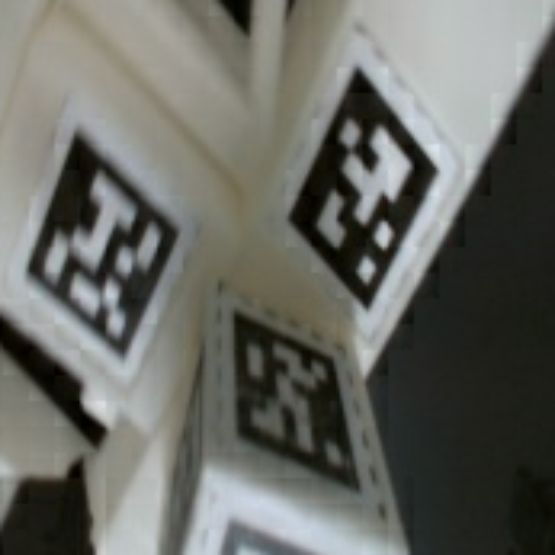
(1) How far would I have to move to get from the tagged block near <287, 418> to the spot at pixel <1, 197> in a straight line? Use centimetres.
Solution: 5.4 centimetres or so.
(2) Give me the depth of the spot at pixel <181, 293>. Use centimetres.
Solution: It's about 9.8 centimetres away.
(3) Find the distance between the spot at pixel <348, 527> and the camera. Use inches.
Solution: Its depth is about 3.0 inches.
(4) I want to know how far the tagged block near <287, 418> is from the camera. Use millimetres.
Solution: I'd estimate 83 millimetres.
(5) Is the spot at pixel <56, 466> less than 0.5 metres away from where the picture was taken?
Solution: yes
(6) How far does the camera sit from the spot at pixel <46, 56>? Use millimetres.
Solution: 83 millimetres or so.
